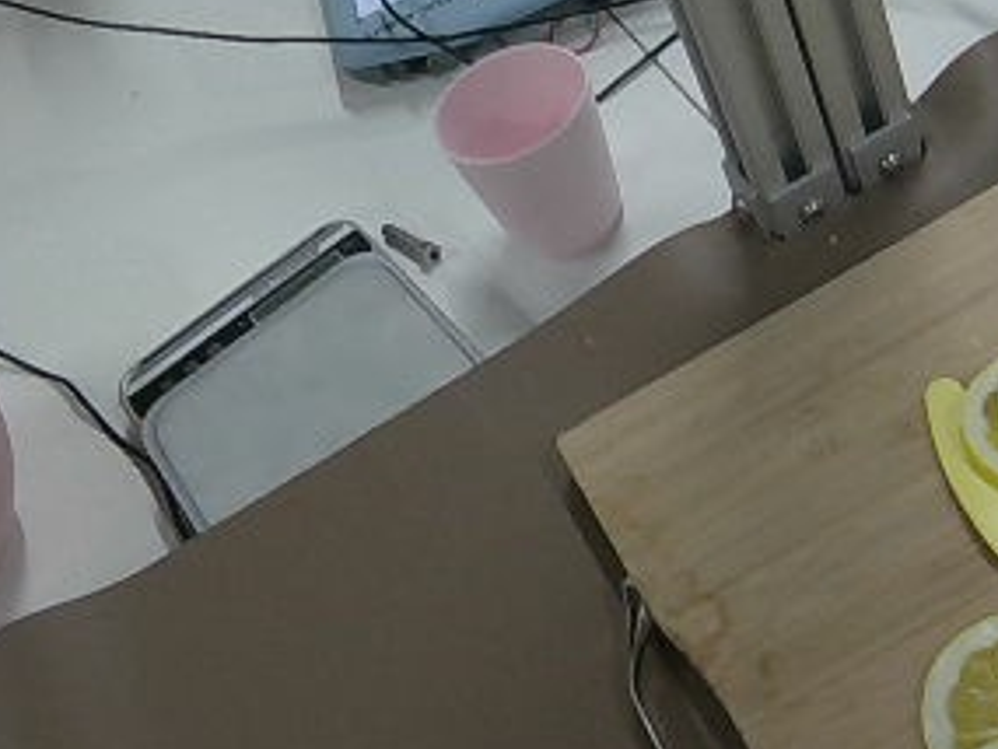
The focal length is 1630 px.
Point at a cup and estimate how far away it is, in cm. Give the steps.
Pixel: (520, 117)
Edge pixels: (495, 55), (563, 258)
Size in the image = sqrt((563 - 495)**2 + (258 - 55)**2) = 214 px
Actual size ~ 9.9 cm
Distance from the camera = focal length * actual size / size in the image = 1630 * 9.9 / 214 = 75.4 cm
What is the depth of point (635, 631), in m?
0.502
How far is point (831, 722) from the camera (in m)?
0.449
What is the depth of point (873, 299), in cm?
53.6
